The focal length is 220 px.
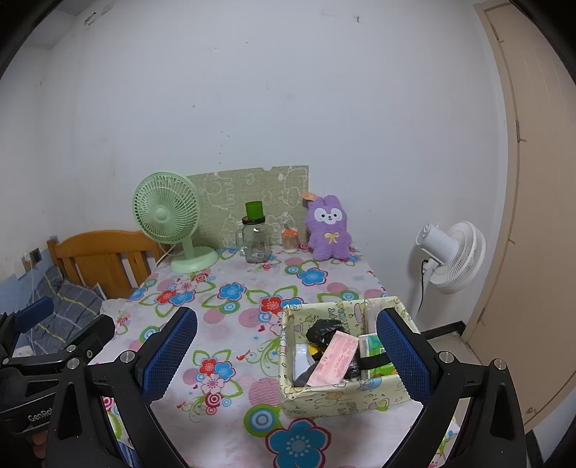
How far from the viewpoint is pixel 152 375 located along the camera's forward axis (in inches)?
2.41

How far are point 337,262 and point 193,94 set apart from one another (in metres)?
0.757

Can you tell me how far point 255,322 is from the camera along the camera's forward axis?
44.7 cm

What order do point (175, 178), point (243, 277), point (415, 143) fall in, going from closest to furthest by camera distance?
point (175, 178) → point (243, 277) → point (415, 143)

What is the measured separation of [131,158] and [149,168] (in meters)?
0.105

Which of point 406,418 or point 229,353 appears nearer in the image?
point 406,418

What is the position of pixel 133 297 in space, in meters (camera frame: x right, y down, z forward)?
(-0.448, 0.147, 0.527)

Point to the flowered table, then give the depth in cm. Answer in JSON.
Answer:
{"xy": [234, 310], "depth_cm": 48.4}

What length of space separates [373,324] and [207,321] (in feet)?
1.115

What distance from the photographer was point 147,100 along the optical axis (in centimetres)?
57.7

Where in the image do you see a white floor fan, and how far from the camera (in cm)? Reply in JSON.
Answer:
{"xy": [450, 256], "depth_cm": 63.5}

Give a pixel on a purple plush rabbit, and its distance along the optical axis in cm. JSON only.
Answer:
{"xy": [328, 233], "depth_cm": 67.1}

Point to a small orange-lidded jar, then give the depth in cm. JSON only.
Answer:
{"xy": [290, 238], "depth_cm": 71.9}

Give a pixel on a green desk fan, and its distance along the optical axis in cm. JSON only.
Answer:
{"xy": [173, 220], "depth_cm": 54.7}

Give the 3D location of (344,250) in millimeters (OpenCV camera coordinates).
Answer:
(181, 11, 674)

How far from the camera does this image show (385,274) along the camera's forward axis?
2.908 feet

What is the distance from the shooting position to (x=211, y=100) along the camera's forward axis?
60.8 cm

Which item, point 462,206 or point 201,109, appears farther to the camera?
point 462,206

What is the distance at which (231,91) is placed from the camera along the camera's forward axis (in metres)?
0.599

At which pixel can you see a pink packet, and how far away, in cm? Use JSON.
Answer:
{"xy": [335, 360], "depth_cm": 26.3}

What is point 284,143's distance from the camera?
683 mm

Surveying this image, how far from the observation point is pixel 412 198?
0.758 metres

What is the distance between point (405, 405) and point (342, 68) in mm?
921
